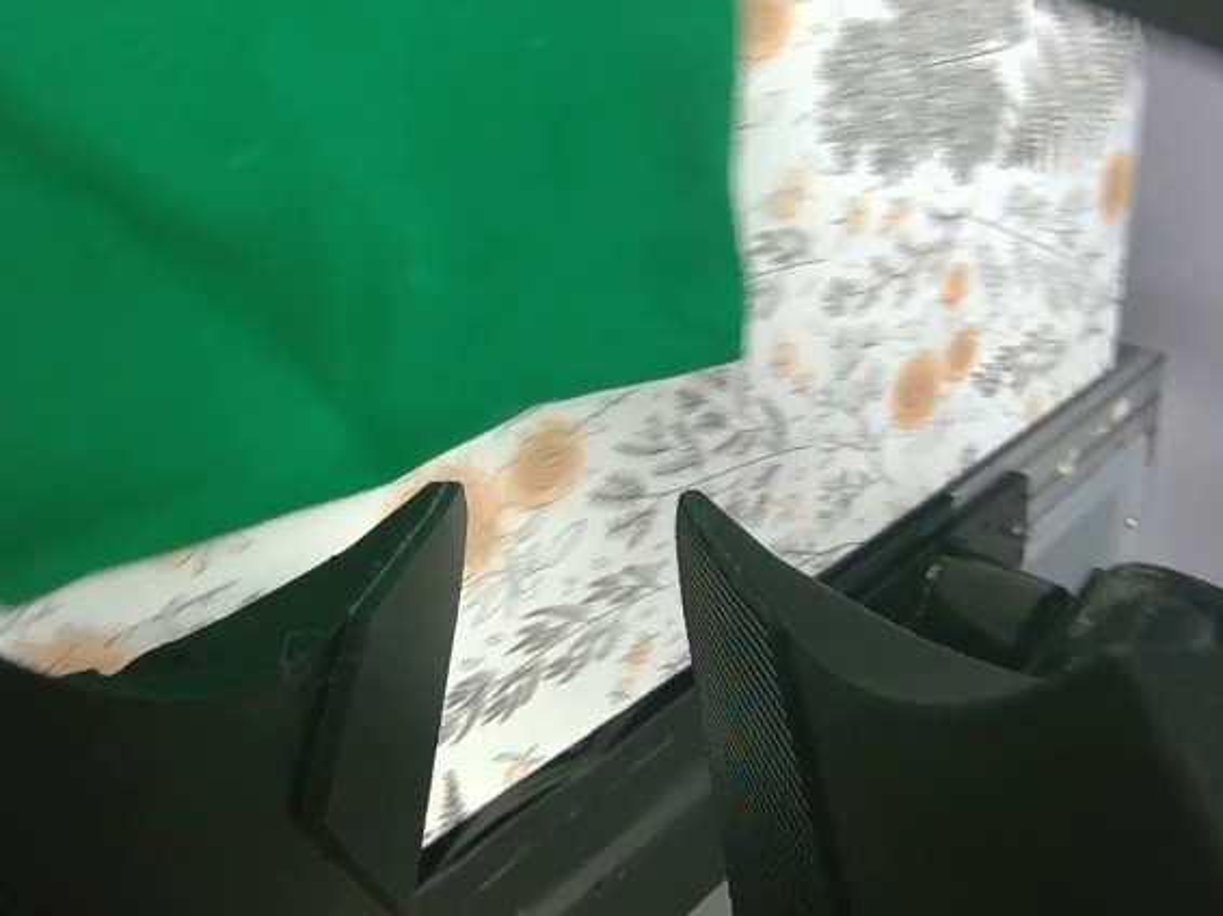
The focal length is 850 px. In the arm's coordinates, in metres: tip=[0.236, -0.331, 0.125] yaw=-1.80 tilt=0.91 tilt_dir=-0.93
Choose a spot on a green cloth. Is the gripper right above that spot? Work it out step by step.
Green cloth: at (307, 180)
Where the gripper would land: (337, 412)
Error right in the image ≈ -0.005 m
Error up in the image ≈ 0.058 m
Image right, in the arm's axes = (cos(yaw), sin(yaw)) = (cos(-1.80), sin(-1.80)) = (-0.227, -0.974)
Image up, in the arm's axes = (-sin(yaw), cos(yaw)) = (0.974, -0.227)
Move = error right × image right + error up × image up = -0.005 × (-0.227, -0.974) + 0.058 × (0.974, -0.227) = (0.058, -0.008) m
Target = tip + move = (0.236, -0.331) + (0.058, -0.008) = (0.294, -0.339) m
Distance to move = √(0.058² + (-0.008)²) = 0.059 m
Lined up (within 0.02 m)? 0.059 ≥ 0.02, so no
